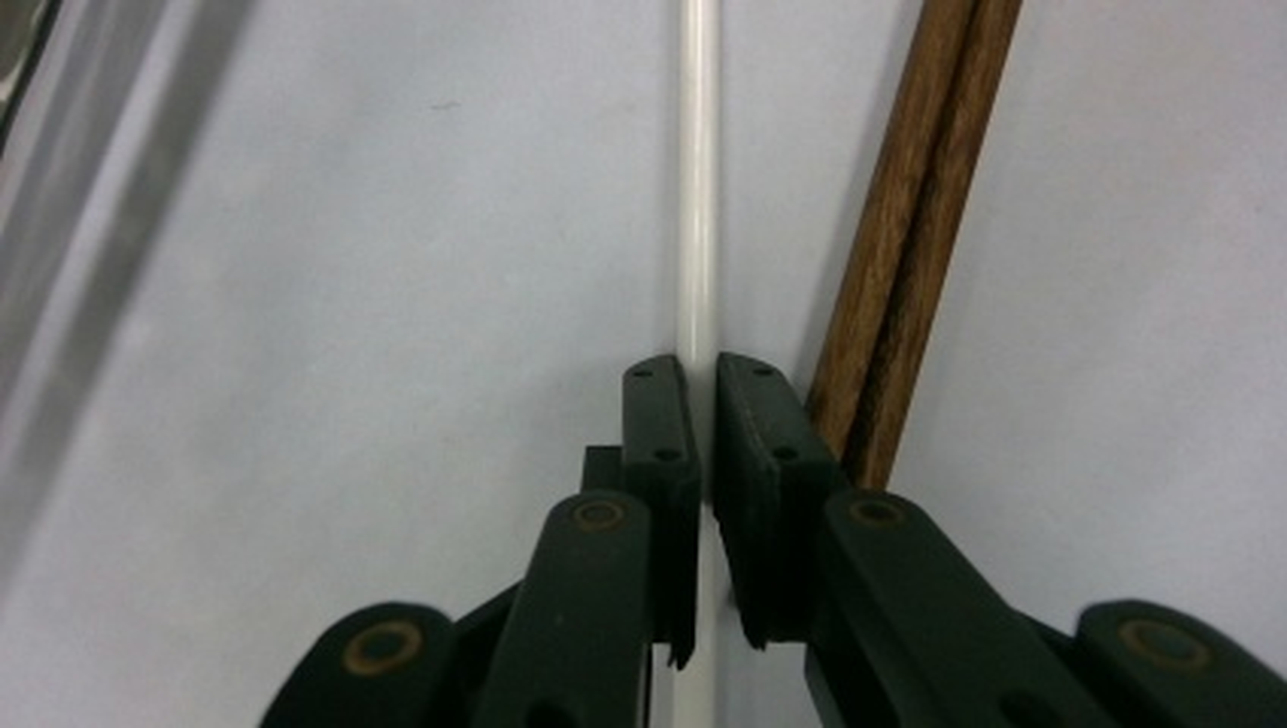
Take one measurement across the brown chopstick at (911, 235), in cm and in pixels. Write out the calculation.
Real size ~ 1.5 cm
Edge pixels: (861, 222), (952, 247)
Apparent size = sqrt((952 - 861)**2 + (247 - 222)**2) = 94 px
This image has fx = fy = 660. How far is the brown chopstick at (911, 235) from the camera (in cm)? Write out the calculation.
Depth = focal length * real size / apparent size = 660 * 1.5 / 94 = 10.5 cm
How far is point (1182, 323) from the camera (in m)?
0.107
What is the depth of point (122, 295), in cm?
10.5
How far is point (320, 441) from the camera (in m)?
0.109
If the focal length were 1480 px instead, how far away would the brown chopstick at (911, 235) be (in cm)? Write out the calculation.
Depth = focal length * real size / apparent size = 1480 * 1.5 / 94 = 23.6 cm
